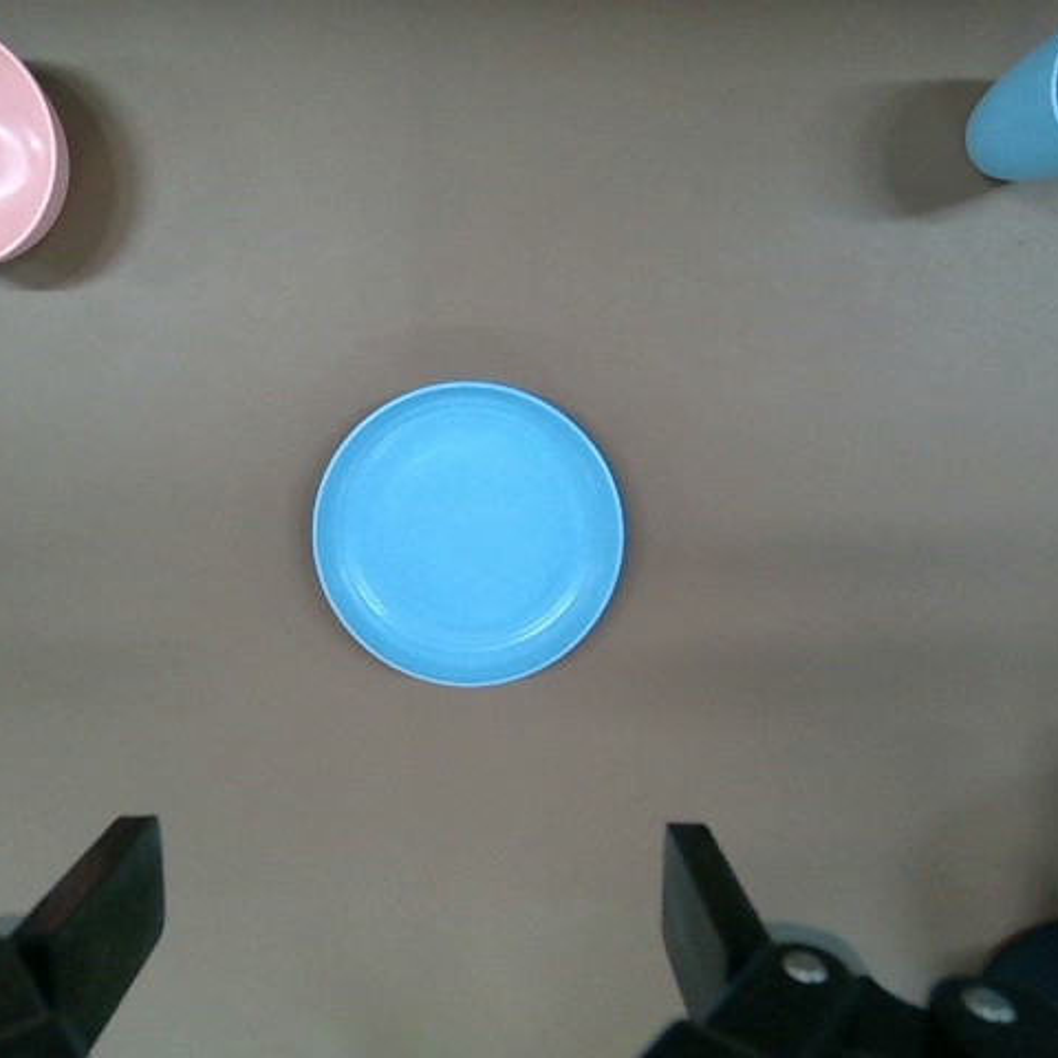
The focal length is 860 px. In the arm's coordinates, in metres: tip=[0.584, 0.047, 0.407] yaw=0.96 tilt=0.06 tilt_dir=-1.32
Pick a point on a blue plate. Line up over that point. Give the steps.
Blue plate: pixel (468, 516)
Spot straight below the gripper: (479, 522)
Offset right in the image ≈ -0.008 m
Offset up in the image ≈ 0.004 m
Image right, in the arm's axes = (cos(yaw), sin(yaw)) = (cos(0.96), sin(0.96)) = (0.574, 0.819)
Image up, in the arm's axes = (-sin(yaw), cos(yaw)) = (-0.819, 0.574)
Move = offset right × image right + offset up × image up = -0.008 × (0.574, 0.819) + 0.004 × (-0.819, 0.574) = (-0.008, -0.004) m
New position = tip + move = (0.584, 0.047) + (-0.008, -0.004) = (0.576, 0.043) m
Length of the move = √((-0.008)² + (-0.004)²) = 0.009 m
Lined up to begin with (within 0.02 m)? 0.009 < 0.02, so yes
